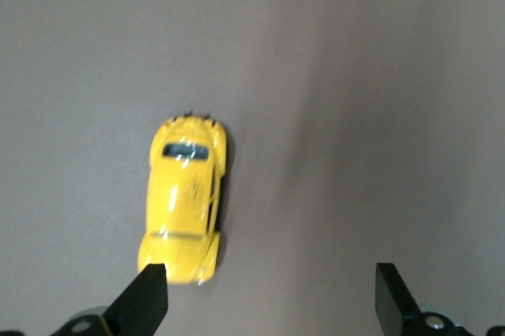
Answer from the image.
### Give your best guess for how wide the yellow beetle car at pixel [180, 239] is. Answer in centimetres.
4.1 cm

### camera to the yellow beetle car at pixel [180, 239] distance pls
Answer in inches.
8.1 in

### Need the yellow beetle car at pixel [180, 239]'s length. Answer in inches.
4.0 in

